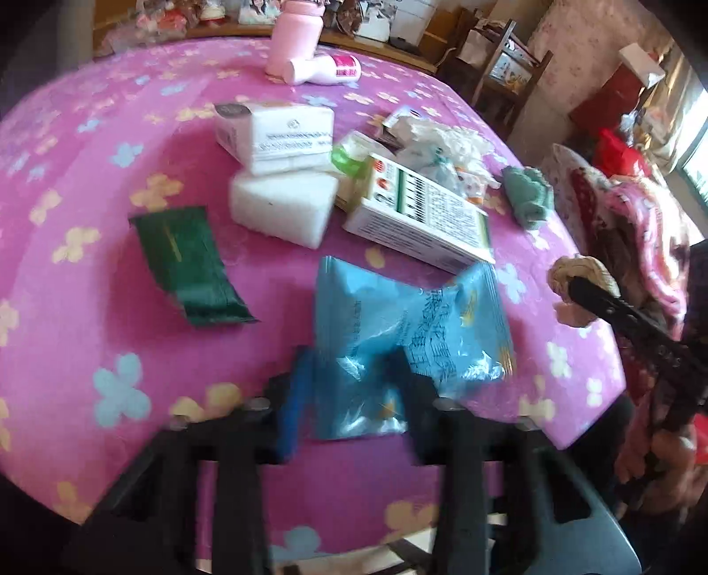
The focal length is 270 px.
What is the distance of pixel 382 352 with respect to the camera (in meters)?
0.120

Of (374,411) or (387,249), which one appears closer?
(374,411)

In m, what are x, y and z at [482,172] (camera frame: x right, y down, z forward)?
(0.113, -0.100, 0.198)

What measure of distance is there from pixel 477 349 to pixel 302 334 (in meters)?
0.095

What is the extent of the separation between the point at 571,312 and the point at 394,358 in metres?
0.152

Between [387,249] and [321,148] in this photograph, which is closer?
[321,148]

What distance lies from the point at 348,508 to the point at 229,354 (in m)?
0.095

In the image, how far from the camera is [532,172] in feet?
0.893

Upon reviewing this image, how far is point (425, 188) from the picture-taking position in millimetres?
169

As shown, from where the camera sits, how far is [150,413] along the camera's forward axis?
0.303 ft

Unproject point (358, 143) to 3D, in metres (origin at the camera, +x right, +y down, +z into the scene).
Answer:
(0.006, -0.121, 0.204)

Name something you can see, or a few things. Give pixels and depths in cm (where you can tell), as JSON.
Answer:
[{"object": "pink flowered tablecloth", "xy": [89, 310]}, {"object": "ball", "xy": [596, 274]}, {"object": "white sponge", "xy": [283, 208], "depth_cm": 13.4}, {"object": "blue snack wrapper", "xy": [398, 327], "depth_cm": 11.9}, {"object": "green packet", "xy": [190, 261], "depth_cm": 10.8}]

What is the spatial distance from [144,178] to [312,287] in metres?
0.162

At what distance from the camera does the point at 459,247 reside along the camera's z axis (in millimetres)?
161

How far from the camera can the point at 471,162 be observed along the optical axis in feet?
0.628

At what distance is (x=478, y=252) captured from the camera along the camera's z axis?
0.166 meters

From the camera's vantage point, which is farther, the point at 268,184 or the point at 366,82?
the point at 366,82

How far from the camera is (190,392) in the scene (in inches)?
4.14
